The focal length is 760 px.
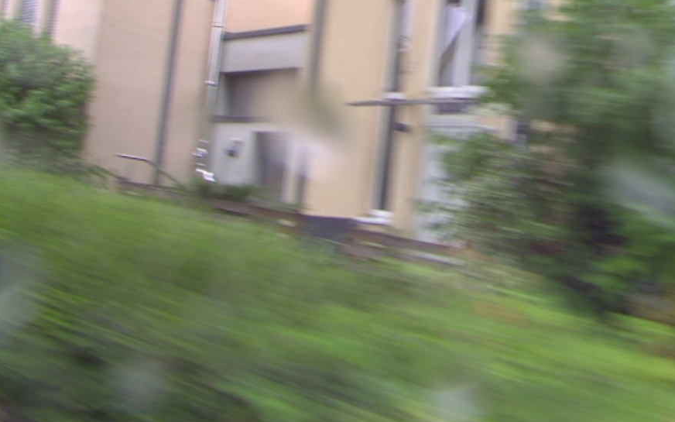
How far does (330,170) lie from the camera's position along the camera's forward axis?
35.0 ft

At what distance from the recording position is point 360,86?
408 inches

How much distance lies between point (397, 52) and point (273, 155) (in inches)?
109

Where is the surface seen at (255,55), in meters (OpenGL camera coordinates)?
(-1.27, 2.39, -12.41)

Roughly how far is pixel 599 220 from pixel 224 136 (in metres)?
7.91

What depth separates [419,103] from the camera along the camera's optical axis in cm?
957

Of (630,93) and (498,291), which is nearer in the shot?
(630,93)

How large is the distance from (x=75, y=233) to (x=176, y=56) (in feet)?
31.8

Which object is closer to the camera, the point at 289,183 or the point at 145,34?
the point at 289,183

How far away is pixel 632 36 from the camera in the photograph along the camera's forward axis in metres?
5.51

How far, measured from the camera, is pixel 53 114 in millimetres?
10997

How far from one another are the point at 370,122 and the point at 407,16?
8.33 feet

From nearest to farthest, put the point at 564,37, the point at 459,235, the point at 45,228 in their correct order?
the point at 45,228
the point at 564,37
the point at 459,235

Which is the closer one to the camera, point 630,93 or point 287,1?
point 630,93

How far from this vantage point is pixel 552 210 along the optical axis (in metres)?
6.22

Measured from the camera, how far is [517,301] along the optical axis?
6.38m

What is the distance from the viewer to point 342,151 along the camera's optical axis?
10546mm

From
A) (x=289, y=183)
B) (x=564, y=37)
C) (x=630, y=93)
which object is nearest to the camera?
(x=630, y=93)

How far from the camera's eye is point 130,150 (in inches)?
489

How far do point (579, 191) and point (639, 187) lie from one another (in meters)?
0.50

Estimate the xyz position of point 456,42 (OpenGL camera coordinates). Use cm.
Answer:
(179, 244, -1127)

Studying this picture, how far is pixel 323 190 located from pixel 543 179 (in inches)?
181

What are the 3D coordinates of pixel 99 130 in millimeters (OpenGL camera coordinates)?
(-3486, 1176, -12082)
